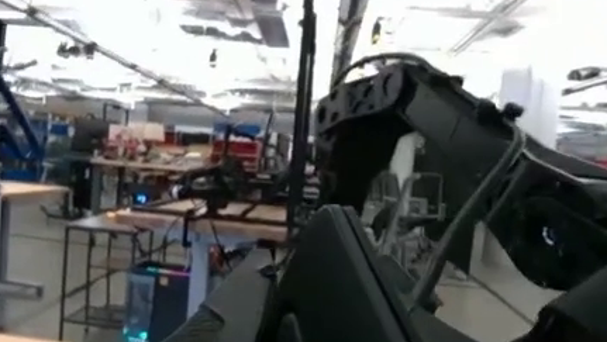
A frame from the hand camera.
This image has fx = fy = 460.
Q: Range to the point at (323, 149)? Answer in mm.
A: About 464 mm
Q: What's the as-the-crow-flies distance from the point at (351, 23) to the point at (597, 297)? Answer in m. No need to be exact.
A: About 3.57 m
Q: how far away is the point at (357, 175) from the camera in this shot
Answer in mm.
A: About 462 mm
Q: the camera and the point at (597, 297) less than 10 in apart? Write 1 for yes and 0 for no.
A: 1
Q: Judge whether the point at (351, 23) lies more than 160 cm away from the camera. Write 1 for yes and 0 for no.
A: 1
